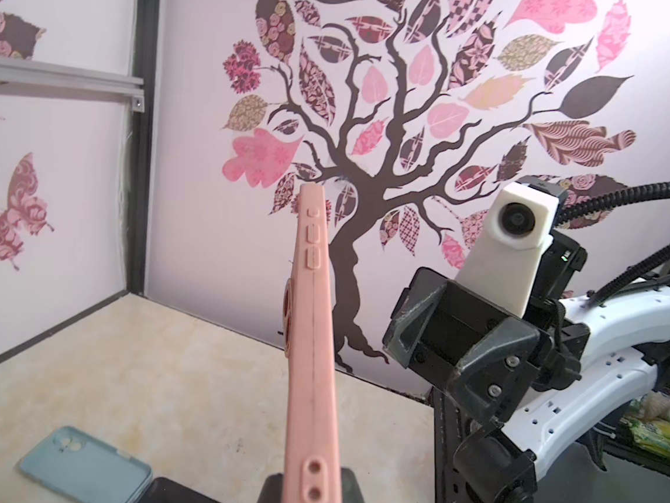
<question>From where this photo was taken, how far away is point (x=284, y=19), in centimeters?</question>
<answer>~76.7 centimeters</answer>
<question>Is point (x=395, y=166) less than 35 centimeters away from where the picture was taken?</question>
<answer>no</answer>
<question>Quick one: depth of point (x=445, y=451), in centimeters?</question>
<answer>~66.1 centimeters</answer>
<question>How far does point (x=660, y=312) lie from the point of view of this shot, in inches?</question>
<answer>~18.3 inches</answer>
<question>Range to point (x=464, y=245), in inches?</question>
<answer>~30.9 inches</answer>
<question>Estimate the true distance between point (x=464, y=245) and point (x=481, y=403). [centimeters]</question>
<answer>~55.8 centimeters</answer>
